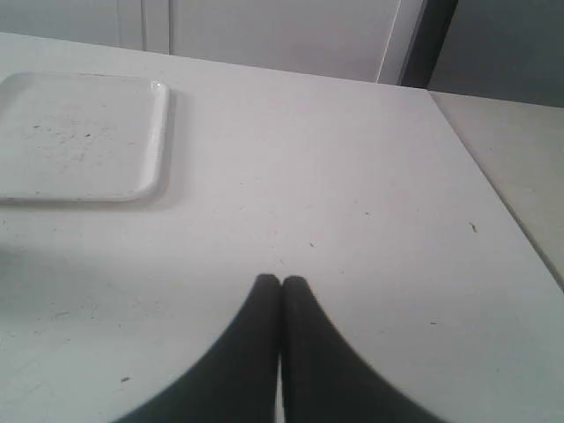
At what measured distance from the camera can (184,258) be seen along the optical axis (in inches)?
13.88

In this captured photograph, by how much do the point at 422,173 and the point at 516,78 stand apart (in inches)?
28.18

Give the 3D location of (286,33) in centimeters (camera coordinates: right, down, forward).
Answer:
(1.6, -40.1, 109.9)

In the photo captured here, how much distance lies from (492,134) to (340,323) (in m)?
0.455

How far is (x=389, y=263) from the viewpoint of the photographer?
1.247 feet

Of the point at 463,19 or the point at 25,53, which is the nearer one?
the point at 25,53

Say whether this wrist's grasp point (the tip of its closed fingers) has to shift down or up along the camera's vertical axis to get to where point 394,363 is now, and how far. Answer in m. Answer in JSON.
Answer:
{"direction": "down", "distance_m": 0.085}

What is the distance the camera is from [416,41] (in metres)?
1.098

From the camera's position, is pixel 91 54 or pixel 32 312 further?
pixel 91 54

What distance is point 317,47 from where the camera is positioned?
3.680ft

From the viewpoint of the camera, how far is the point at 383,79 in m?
1.177

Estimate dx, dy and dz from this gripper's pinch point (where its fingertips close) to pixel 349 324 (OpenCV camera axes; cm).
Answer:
(5.1, 6.5, 20.1)

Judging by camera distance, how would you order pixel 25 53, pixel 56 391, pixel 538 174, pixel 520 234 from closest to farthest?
pixel 56 391 < pixel 520 234 < pixel 538 174 < pixel 25 53

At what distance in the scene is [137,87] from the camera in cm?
58.7

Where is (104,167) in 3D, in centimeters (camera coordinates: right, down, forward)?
(-17.5, -2.5, 43.3)

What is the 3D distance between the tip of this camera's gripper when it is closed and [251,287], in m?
0.219

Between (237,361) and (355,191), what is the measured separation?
39.8 cm

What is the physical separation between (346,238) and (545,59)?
894 millimetres

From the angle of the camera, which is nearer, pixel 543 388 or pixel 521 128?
pixel 543 388

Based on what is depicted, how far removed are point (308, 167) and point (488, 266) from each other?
204mm

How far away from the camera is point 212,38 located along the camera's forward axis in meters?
1.104

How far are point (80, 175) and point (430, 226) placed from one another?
1.127 ft

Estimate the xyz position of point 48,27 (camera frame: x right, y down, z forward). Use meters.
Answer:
(-0.575, -0.409, 1.086)

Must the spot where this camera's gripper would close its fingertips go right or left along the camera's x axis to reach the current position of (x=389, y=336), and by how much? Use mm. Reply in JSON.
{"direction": "right", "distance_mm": 80}

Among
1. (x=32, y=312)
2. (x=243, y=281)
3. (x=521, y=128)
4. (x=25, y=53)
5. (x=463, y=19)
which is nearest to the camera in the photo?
(x=32, y=312)

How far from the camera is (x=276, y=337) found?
0.291 ft

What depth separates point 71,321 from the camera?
0.294m
